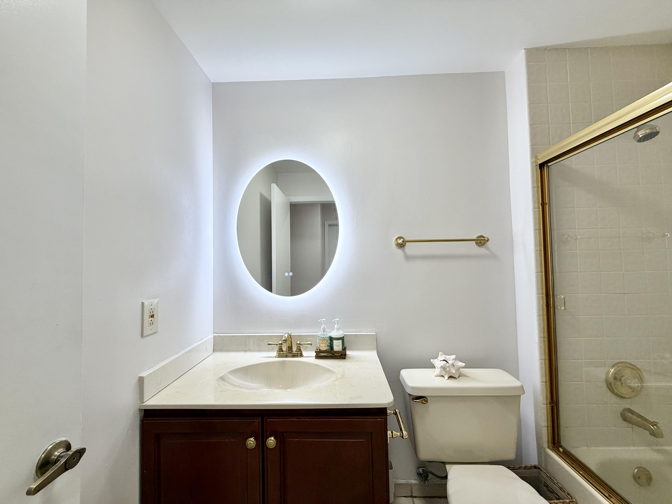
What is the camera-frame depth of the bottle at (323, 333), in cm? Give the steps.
Opposite edges: (324, 318), (322, 350)
Physical size across the line of sight ≈ 17.5 cm
Apparent size = √((324 - 322)² + (350 - 318)²) = 32 px
Focal length ≈ 270 px
Depth = focal length × physical size / apparent size = 270 × 17.5 / 32 = 147.7 cm
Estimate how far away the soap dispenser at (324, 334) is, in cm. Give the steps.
Opposite edges: (323, 318), (323, 350)
Physical size across the line of sight ≈ 17.5 cm
Apparent size = 350 - 318 = 32 px
Depth = focal length × physical size / apparent size = 270 × 17.5 / 32 = 147.7 cm
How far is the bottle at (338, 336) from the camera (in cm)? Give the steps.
Opposite edges: (335, 319), (339, 351)
Physical size across the line of sight ≈ 17.5 cm
Apparent size = √((339 - 335)² + (351 - 319)²) = 32 px
Depth = focal length × physical size / apparent size = 270 × 17.5 / 32 = 147.7 cm
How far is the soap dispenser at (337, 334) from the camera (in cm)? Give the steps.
Opposite edges: (334, 319), (340, 351)
Physical size across the line of sight ≈ 17.5 cm
Apparent size = √((340 - 334)² + (351 - 319)²) = 33 px
Depth = focal length × physical size / apparent size = 270 × 17.5 / 33 = 143.2 cm
